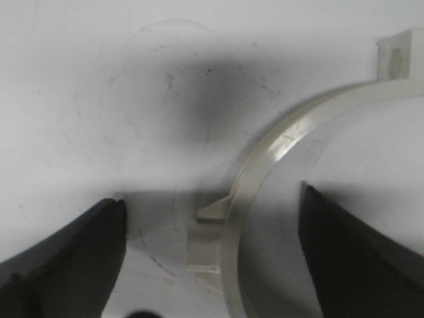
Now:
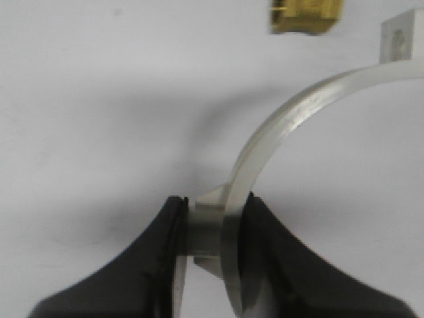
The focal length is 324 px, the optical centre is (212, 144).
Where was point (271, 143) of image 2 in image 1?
moved
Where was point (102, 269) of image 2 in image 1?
on the gripper
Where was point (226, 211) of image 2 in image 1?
moved
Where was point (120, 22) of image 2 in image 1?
out of view
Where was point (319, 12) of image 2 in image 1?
out of view
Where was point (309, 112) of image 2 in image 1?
moved
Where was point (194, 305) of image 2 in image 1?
out of view
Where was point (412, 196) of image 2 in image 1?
out of view
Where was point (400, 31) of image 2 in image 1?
moved
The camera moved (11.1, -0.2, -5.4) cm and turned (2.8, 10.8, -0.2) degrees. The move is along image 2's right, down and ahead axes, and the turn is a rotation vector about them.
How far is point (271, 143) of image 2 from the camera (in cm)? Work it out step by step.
Same point in image 1: it moved, so can't triangulate
Estimated depth: about 10.9 cm
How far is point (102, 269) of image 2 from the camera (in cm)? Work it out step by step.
Same point in image 1: it moves with the camera, so can't triangulate
Estimated depth: about 7.3 cm
